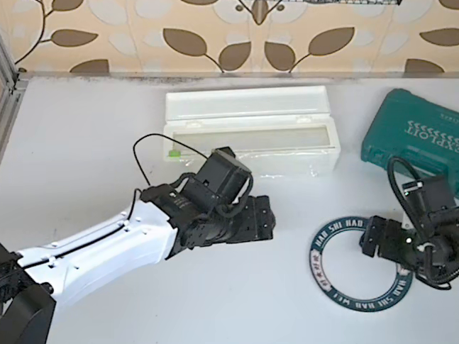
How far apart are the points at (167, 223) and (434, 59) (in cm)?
89.8
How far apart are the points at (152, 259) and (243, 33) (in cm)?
69.1
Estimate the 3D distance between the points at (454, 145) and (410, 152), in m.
0.088
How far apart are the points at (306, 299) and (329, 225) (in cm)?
14.8
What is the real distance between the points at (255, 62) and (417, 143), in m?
0.416
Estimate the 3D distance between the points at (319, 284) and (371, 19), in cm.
58.5
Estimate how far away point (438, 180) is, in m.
0.745
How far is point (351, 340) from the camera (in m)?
0.860
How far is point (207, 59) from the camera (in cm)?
123.9
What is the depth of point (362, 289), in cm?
89.2
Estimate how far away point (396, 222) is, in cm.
85.1
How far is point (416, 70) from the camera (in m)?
1.261
